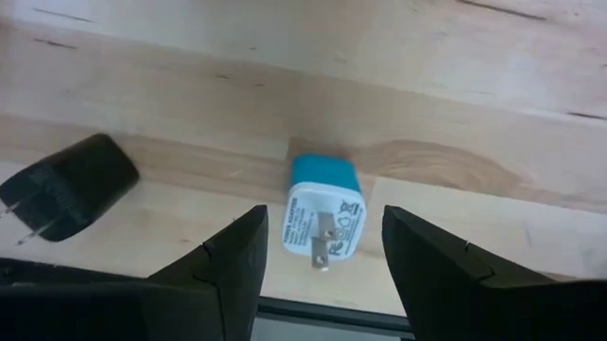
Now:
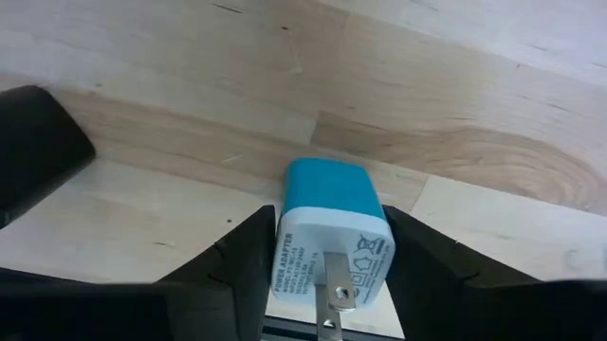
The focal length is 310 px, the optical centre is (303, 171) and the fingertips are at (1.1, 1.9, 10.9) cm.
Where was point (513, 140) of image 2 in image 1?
[432, 147]
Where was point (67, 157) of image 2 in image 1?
[121, 180]
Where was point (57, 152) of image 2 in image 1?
[117, 176]
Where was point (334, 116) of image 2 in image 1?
[301, 139]
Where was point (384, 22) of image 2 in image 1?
[326, 75]
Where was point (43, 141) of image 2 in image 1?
[108, 169]
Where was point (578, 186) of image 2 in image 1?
[489, 177]
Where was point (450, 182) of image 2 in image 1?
[392, 180]
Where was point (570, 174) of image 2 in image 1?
[481, 169]
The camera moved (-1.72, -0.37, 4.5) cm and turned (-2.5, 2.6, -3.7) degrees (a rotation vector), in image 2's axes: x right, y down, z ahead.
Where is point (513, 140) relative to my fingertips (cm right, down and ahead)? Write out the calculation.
In image 1: (432, 147)
Lens distortion: small
Without the rotation = (432, 147) rotated by (2.5, -2.6, 3.7) degrees = (418, 142)
Parallax in x = 418 - 513 = -95 px
Pixels from centre = 418 - 303 = 115 px
Depth = (focal length · move right - pixels from centre · move ahead) / parallax = (310 · (-1.72) - 115 · 4.5) / (-95) = (-533.2 - 517.5) / (-95) = -1050.7 / (-95) = 11.1 cm
Right of the camera = (x - centre x) · depth / focal length = (513 - 303) · 11.1 / 310 = 7.5 cm
Down from the camera = (y - centre y) · depth / focal length = (140 - 171) · 11.1 / 310 = -1.1 cm
Offset = (right, down, depth) - fingertips = (7.5, -1.1, 11.1) - (1.1, 1.9, 10.9) = (6.4, -3.0, 0.2) cm
Between the fingers? no
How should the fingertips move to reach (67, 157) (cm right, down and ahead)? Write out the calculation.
In image 1: (121, 180)
Lens distortion: small
Without the rotation = (121, 180) rotated by (2.5, -2.6, 3.7) degrees = (102, 154)
Parallax in x = 102 - 67 = 35 px
Pixels from centre = 102 - 303 = -201 px
Depth = (focal length · move right - pixels from centre · move ahead) / parallax = (310 · (-1.72) - (-201) · 4.5) / 35 = (-533.2 - (-904.5)) / 35 = 371.3 / 35 = 10.6 cm
Right of the camera = (x - centre x) · depth / focal length = (67 - 303) · 10.6 / 310 = -8.1 cm
Down from the camera = (y - centre y) · depth / focal length = (157 - 171) · 10.6 / 310 = -0.5 cm
Offset = (right, down, depth) - fingertips = (-8.1, -0.5, 10.6) - (1.1, 1.9, 10.9) = (-9.2, -2.4, -0.3) cm
Between the fingers? no
